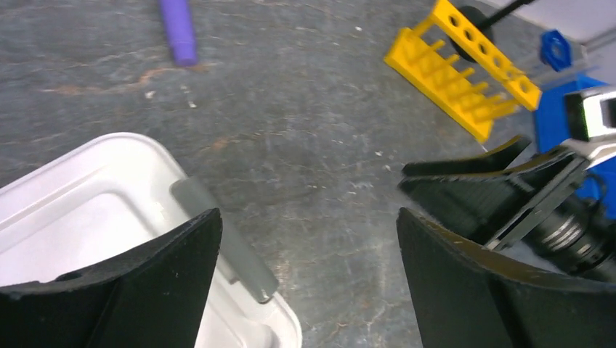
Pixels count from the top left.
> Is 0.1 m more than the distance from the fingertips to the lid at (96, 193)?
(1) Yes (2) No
(2)
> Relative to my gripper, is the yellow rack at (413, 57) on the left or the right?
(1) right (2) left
(1)
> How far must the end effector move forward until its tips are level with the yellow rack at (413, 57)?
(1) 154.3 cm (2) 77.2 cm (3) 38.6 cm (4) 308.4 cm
(3)
